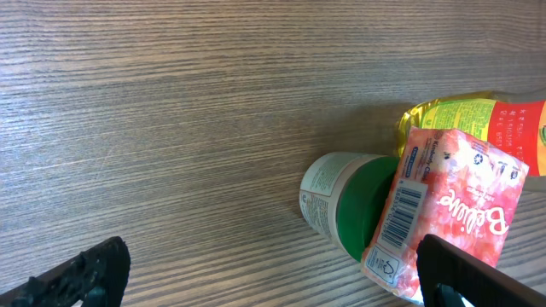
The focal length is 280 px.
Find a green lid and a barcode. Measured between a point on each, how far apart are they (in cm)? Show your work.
Green lid: pixel (364, 194), depth ≈ 14.1 cm
Barcode: pixel (398, 225), depth ≈ 12.0 cm
Difference across the image ≈ 1.3 cm
Depth difference = 14.1 - 12.0 = 2.1 cm
Total distance = √(difference across the image² + depth difference²) = √(1.3² + 2.1²) = 2.5 cm
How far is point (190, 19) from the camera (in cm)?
18.6
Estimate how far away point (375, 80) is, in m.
0.230
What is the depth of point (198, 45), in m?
0.188
